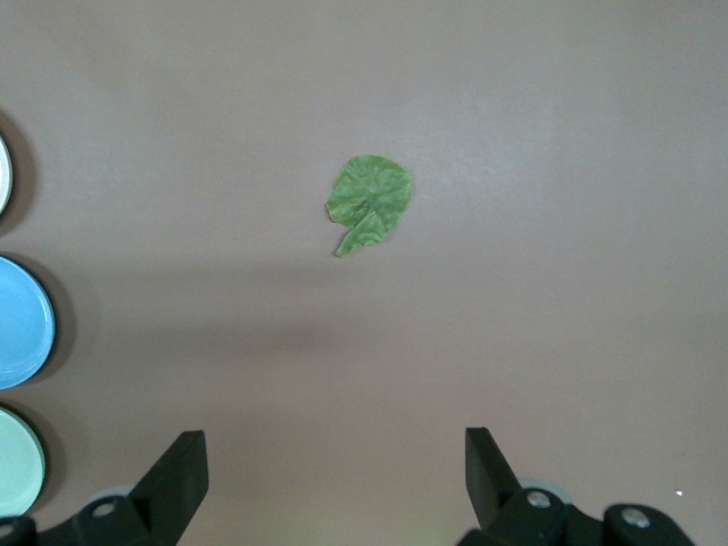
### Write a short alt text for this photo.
A green leaf lies on a plain grey-beige surface, with round dishes at the left edge and black gripper fingers at the bottom.

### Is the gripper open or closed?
Wide open

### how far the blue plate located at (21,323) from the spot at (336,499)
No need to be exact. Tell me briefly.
53 cm or so.

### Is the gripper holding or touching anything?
No, the gripper isn't holding or touching anything.

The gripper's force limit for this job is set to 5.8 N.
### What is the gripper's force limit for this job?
The gripper's force limit is 5.8 N.

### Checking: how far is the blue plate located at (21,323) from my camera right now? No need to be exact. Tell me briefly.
Roughly 63 cm.

